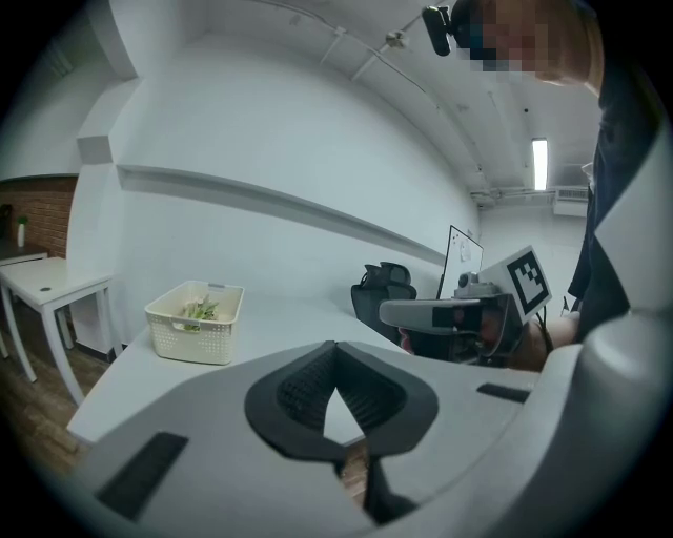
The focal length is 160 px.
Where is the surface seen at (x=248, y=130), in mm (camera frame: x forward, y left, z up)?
(821, 624, 967)

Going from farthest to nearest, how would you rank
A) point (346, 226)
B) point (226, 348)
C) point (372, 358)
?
point (346, 226) > point (226, 348) > point (372, 358)

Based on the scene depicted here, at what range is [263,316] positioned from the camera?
70.9 cm

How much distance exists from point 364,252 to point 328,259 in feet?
1.35

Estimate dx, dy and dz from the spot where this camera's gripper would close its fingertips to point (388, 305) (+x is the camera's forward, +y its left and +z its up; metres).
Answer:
(0.050, -0.046, 0.014)

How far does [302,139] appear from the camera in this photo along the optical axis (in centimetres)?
102.4

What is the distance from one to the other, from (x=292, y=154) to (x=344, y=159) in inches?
18.00

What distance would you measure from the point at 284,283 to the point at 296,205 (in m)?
0.64

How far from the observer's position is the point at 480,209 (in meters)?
3.06

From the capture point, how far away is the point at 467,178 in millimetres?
2301

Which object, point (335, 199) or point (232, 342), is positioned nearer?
point (232, 342)

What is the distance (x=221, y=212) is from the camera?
0.95m

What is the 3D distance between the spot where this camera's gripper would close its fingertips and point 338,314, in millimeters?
901

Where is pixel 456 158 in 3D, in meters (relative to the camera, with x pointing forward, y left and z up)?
(1.940, -1.977, 1.820)

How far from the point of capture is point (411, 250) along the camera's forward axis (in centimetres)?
200.4

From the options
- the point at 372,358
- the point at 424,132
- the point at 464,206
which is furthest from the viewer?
the point at 464,206

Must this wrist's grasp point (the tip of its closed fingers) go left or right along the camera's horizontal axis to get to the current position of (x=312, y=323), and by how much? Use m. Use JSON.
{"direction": "left", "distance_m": 0.133}

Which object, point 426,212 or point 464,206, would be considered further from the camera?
point 464,206

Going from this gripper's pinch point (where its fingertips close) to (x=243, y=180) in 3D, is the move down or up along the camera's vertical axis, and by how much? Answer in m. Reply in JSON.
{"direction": "up", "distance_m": 0.632}

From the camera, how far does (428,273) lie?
7.512 feet

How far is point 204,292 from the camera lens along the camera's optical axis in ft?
1.84

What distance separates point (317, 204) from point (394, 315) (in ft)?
3.87

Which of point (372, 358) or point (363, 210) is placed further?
point (363, 210)

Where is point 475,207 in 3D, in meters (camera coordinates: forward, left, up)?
(2.932, -3.294, 1.437)

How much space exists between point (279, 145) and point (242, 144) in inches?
10.31

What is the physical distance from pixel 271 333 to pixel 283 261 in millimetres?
732

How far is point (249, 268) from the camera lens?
1.10 m
